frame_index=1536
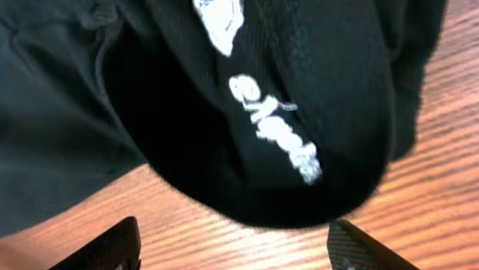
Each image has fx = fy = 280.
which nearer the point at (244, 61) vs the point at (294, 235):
point at (244, 61)
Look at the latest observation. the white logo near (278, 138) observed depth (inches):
4.2
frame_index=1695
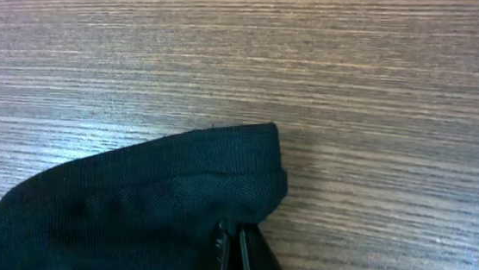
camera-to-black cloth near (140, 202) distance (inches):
4.2
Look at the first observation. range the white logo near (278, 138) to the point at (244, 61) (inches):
1.2
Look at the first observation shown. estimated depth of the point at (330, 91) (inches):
3.7
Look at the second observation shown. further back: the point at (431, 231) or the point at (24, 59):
point at (24, 59)
